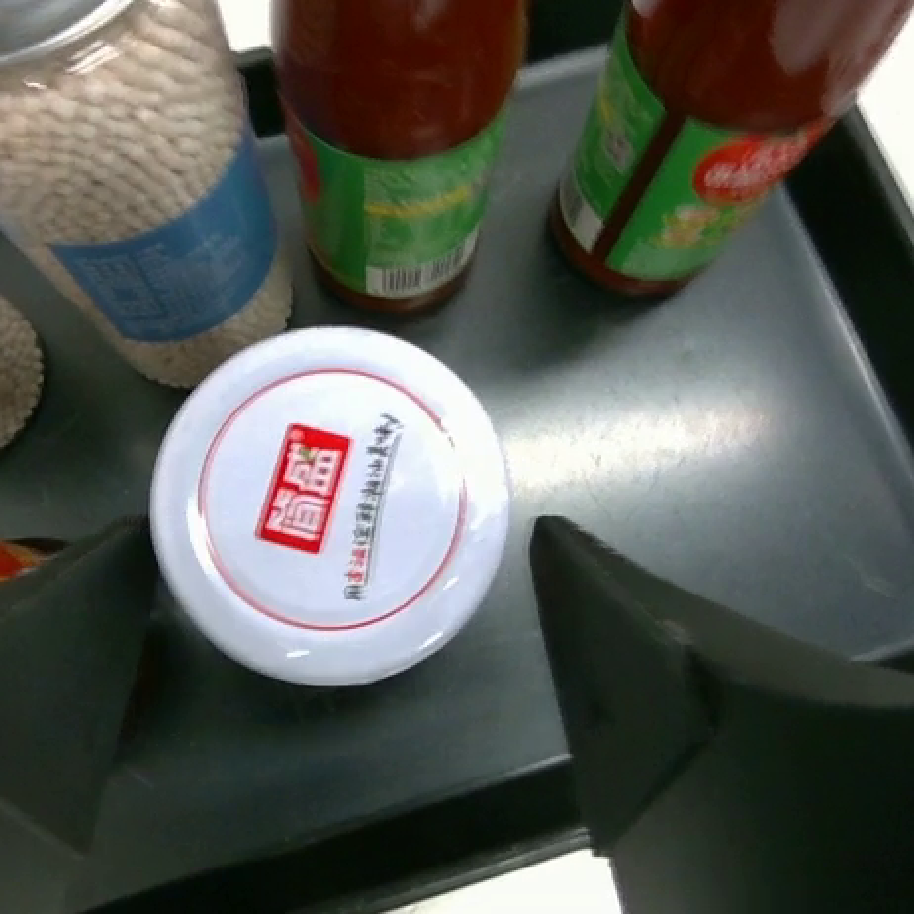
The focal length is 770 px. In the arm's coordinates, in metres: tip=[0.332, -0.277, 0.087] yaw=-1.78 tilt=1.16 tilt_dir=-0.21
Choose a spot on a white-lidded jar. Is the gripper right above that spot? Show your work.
White-lidded jar: pixel (329, 505)
Spot straight below the gripper: (340, 536)
Offset right in the picture ≈ -0.001 m
Offset up in the picture ≈ 0.001 m
Picture right, in the arm's axes = (cos(yaw), sin(yaw)) = (cos(-1.78), sin(-1.78)) = (-0.208, -0.978)
Picture up, in the arm's axes = (-sin(yaw), cos(yaw)) = (0.978, -0.208)
Move = offset right * picture right + offset up * picture up = -0.001 * (-0.208, -0.978) + 0.001 * (0.978, -0.208) = (0.001, 0.001) m
New position = tip + move = (0.332, -0.277) + (0.001, 0.001) = (0.333, -0.276) m
Length of the move = sqrt(0.001^2 + 0.001^2) = 0.001 m
Lined up (within 0.02 m)? 0.001 < 0.02, so yes
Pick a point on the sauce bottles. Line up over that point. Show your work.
Sauce bottles: pixel (400, 145)
Spot straight below the gripper: (340, 536)
Offset right in the picture ≈ 0.012 m
Offset up in the picture ≈ 0.076 m
Picture right, in the arm's axes = (cos(yaw), sin(yaw)) = (cos(-1.78), sin(-1.78)) = (-0.208, -0.978)
Picture up, in the arm's axes = (-sin(yaw), cos(yaw)) = (0.978, -0.208)
Move = offset right * picture right + offset up * picture up = 0.012 * (-0.208, -0.978) + 0.076 * (0.978, -0.208) = (0.072, -0.028) m
New position = tip + move = (0.332, -0.277) + (0.072, -0.028) = (0.404, -0.305) m
Length of the move = sqrt(0.072^2 + (-0.028)^2) = 0.077 m
Lined up before the move (within 0.02 m)? 0.077 >= 0.02, so no
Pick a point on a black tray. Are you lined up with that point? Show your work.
Black tray: pixel (855, 459)
Spot straight below the gripper: (340, 536)
Offset right in the picture ≈ 0.151 m
Offset up in the picture ≈ 0.034 m
Picture right, in the arm's axes = (cos(yaw), sin(yaw)) = (cos(-1.78), sin(-1.78)) = (-0.208, -0.978)
Picture up, in the arm's axes = (-sin(yaw), cos(yaw)) = (0.978, -0.208)
Move = offset right * picture right + offset up * picture up = 0.151 * (-0.208, -0.978) + 0.034 * (0.978, -0.208) = (0.002, -0.155) m
New position = tip + move = (0.332, -0.277) + (0.002, -0.155) = (0.334, -0.432) m
Length of the move = sqrt(0.002^2 + (-0.155)^2) = 0.155 m
Lined up (within 0.02 m)? 0.155 >= 0.02, so no
